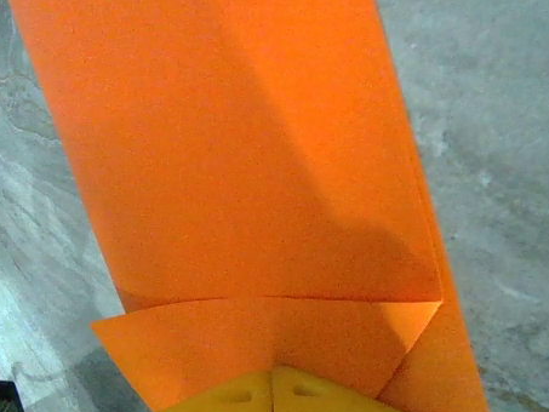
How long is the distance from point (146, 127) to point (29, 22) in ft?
0.183

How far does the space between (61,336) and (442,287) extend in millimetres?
183

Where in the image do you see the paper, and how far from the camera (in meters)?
[232,129], 0.082 meters

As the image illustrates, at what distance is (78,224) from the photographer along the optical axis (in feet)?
0.486

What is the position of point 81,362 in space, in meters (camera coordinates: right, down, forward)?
(-0.078, 0.063, 0.188)

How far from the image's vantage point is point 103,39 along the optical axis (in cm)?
10.1

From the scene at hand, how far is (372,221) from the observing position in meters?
0.067

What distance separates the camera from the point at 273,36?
7.0 centimetres

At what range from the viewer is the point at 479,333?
0.197ft

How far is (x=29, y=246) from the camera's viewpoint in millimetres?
194

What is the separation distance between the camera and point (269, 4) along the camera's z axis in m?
0.068

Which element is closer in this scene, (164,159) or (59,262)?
(164,159)

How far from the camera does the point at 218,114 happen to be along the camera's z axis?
83 millimetres

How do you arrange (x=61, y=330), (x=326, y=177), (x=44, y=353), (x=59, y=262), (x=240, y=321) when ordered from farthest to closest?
(x=44, y=353), (x=61, y=330), (x=59, y=262), (x=240, y=321), (x=326, y=177)

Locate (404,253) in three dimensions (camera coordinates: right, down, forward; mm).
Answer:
(18, 7, 65)

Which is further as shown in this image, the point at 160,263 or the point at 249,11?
the point at 160,263

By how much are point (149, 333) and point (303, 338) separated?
0.058m

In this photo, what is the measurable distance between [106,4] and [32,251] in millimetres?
132
